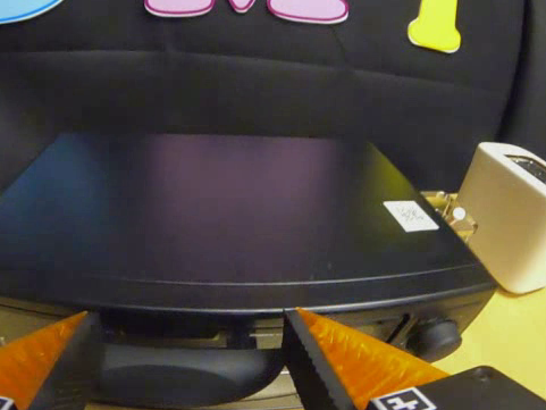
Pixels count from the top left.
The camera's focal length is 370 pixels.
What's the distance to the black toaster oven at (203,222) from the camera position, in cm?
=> I'd say 20.8 cm.
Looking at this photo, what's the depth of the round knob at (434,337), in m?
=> Around 0.192 m.
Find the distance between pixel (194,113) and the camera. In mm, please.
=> It's about 607 mm away.
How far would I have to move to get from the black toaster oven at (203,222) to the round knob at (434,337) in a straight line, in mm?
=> 159 mm or so.
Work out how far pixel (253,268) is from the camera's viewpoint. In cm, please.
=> Its depth is about 18.2 cm.
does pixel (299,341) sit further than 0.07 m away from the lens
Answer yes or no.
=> yes
